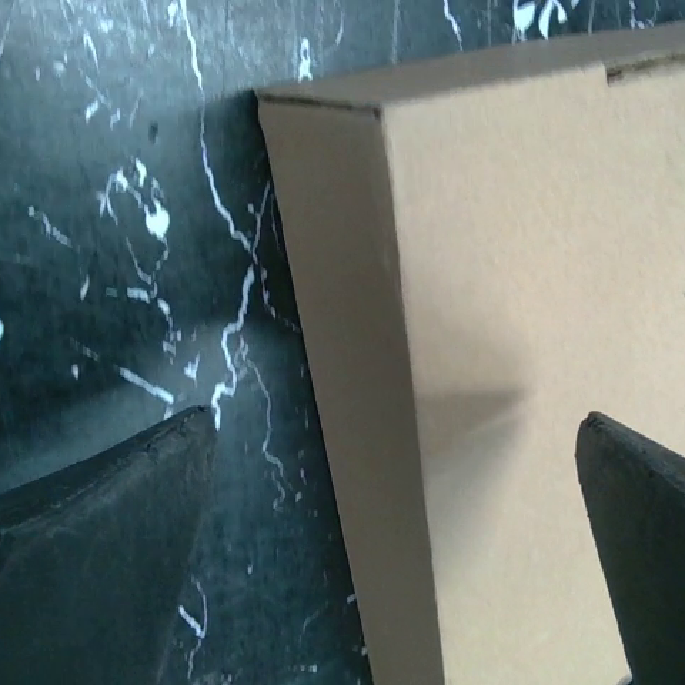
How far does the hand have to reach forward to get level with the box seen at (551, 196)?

Approximately 3.6 cm

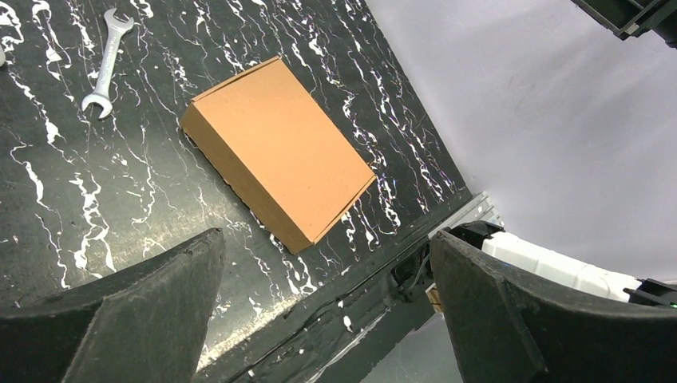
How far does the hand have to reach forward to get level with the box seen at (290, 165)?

Approximately 28.0 cm

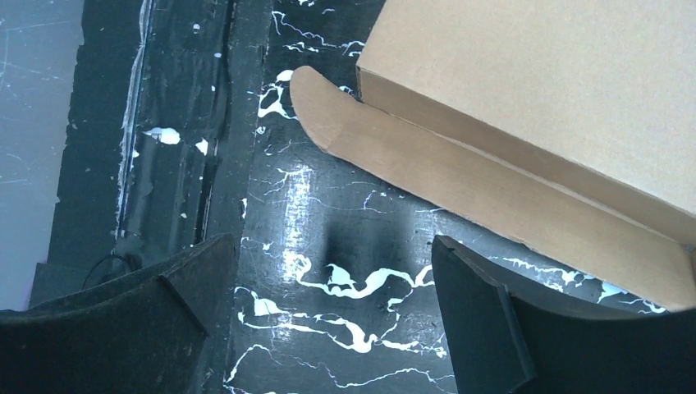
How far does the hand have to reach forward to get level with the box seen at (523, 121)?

Approximately 8.0 cm

